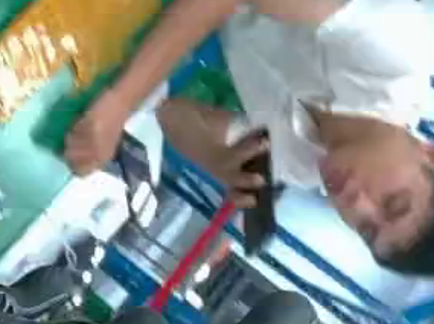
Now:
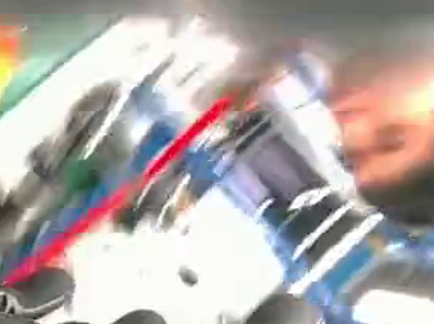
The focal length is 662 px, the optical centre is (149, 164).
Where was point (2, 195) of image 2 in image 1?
out of view
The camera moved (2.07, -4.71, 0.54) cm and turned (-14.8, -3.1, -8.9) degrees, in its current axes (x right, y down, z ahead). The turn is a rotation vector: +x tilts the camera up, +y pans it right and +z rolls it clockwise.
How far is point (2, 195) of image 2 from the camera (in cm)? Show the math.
Match in image 1: out of view, so can't triangulate
Depth ≈ 104.7 cm
